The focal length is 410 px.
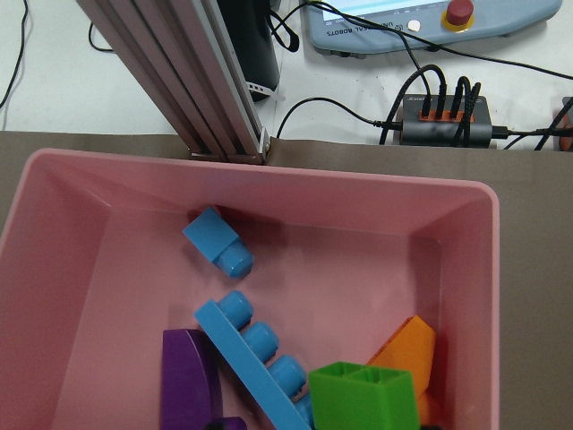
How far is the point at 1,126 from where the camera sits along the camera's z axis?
1.896ft

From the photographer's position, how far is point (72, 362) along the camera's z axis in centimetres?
35.4

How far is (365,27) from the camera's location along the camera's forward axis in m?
0.509

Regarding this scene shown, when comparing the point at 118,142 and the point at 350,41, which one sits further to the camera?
the point at 350,41

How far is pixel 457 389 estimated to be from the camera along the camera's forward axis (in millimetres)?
274

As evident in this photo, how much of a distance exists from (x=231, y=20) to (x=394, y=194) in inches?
9.69

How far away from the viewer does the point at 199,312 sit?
32.0 cm

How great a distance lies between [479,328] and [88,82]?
578 millimetres

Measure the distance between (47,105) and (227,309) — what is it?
45.1cm

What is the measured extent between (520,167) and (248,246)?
24.6 cm

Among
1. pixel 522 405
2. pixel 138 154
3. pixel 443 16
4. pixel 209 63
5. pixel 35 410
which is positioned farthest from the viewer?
pixel 443 16

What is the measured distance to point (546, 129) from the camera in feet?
1.473

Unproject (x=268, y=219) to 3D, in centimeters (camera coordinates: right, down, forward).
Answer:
(-1.7, 0.5, 36.4)

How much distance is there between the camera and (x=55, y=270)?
1.088 feet

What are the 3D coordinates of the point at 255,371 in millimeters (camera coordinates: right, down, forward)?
(-23, 113, 298)

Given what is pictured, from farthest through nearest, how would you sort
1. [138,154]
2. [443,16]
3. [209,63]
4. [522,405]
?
1. [443,16]
2. [138,154]
3. [522,405]
4. [209,63]

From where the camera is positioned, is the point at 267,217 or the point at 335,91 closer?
the point at 267,217

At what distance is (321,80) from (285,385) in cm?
38.1

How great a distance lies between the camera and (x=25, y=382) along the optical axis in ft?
1.022

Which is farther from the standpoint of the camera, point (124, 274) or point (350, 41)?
point (350, 41)

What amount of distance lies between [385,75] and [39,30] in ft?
1.712

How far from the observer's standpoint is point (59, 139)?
0.431m

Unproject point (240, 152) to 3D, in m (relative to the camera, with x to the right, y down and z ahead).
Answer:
(-0.042, -0.054, 0.365)
